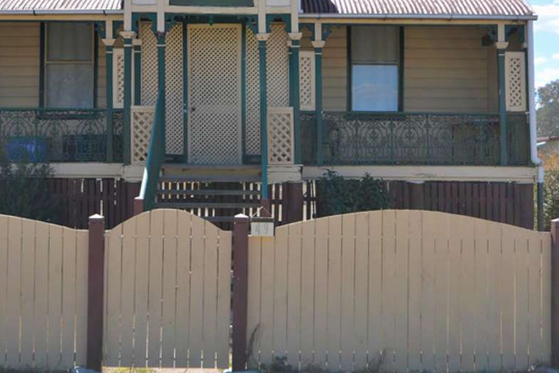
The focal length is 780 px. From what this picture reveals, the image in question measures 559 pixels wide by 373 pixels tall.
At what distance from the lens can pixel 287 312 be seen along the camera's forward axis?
7.50m

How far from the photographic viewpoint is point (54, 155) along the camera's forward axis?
14136mm

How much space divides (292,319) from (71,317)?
209 centimetres

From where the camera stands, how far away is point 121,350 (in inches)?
293

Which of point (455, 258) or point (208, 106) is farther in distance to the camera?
point (208, 106)

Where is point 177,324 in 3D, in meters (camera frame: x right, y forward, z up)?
(-0.97, 7.50, -1.31)

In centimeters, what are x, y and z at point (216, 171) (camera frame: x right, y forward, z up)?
(-105, 1286, 25)

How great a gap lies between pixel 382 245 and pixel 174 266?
6.58ft

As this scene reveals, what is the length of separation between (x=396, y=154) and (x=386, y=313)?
7322mm

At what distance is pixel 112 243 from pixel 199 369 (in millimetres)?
1450

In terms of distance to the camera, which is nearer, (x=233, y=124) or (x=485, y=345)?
(x=485, y=345)

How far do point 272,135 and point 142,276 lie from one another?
622 cm

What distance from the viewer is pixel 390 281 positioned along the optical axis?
7.54m

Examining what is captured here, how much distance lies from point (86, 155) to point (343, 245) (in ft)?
25.5

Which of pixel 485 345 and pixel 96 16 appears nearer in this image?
pixel 485 345

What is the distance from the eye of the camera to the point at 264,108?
12959 millimetres

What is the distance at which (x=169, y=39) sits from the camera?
1504cm

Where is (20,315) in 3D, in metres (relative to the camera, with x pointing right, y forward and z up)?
(-2.44, 7.42, -1.21)

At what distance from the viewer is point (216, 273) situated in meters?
7.53

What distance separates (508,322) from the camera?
24.8ft

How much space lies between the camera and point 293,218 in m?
13.3
